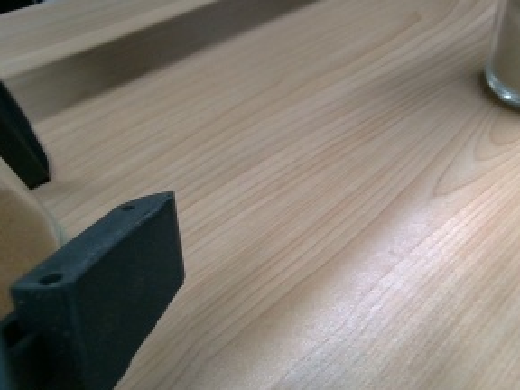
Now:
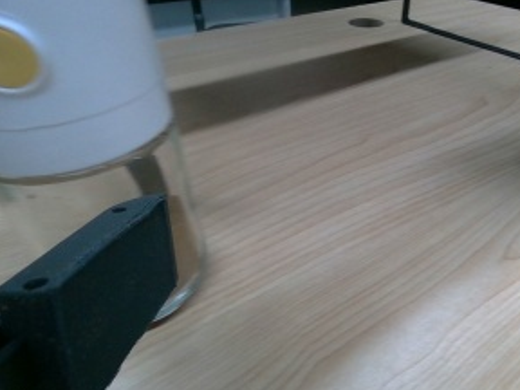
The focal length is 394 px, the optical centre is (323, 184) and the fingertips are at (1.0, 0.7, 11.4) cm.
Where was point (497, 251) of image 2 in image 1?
[426, 188]
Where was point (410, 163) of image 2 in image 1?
[330, 100]
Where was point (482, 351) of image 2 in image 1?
[404, 313]
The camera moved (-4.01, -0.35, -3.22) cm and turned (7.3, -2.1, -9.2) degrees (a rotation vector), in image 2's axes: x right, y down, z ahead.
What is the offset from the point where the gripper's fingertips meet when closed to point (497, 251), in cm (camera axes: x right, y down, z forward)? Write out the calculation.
In image 1: (426, 188)
Lens distortion: small
Without the rotation = (426, 188) rotated by (-7.3, 2.1, 9.2) degrees = (437, 257)
Disparity in x = 437 − 497 = -60 px
Pixels from centre = 437 − 323 = 114 px
Depth = (focal length × move right − pixels from centre × move ahead) / disparity = (394 × (-4.01) − 114 × (-3.22)) / (-60) = (-1579.94 − (-367.08)) / (-60) = -1212.86 / (-60) = 20.2 cm
Right of the camera = (x − centre x) × depth / focal length = (497 − 323) × 20.2 / 394 = 8.9 cm
Down from the camera = (y − centre y) × depth / focal length = (251 − 184) × 20.2 / 394 = 3.4 cm
Offset = (right, down, depth) − fingertips = (8.9, 3.4, 20.2) − (1.0, 0.7, 11.4) = (7.9, 2.7, 8.8) cm
Between the fingers? no
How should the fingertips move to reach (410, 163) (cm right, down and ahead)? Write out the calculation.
In image 1: (330, 100)
Lens distortion: small
Without the rotation = (330, 100) rotated by (-7.3, 2.1, 9.2) degrees = (353, 154)
Disparity in x = 353 − 410 = -57 px
Pixels from centre = 353 − 323 = 30 px
Depth = (focal length × move right − pixels from centre × move ahead) / disparity = (394 × (-4.01) − 30 × (-3.22)) / (-57) = (-1579.94 − (-96.6)) / (-57) = -1483.34 / (-57) = 26.0 cm
Right of the camera = (x − centre x) × depth / focal length = (410 − 323) × 26.0 / 394 = 5.7 cm
Down from the camera = (y − centre y) × depth / focal length = (163 − 184) × 26.0 / 394 = -1.4 cm
Offset = (right, down, depth) − fingertips = (5.7, -1.4, 26.0) − (1.0, 0.7, 11.4) = (4.7, -2.1, 14.6) cm
Between the fingers? no
